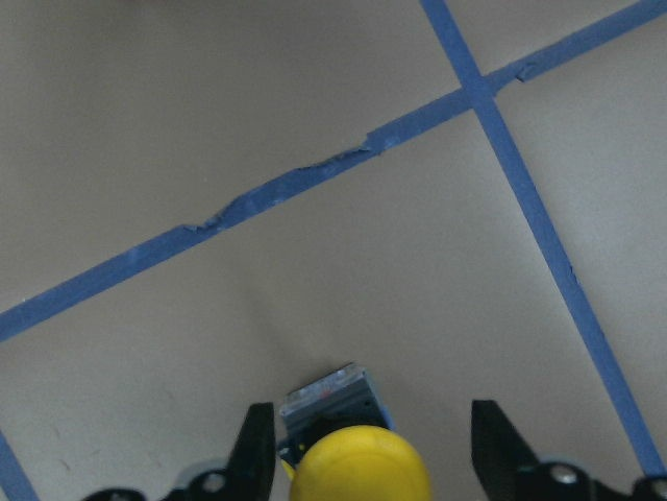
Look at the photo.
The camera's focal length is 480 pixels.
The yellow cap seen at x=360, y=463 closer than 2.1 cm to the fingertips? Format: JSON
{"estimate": false}

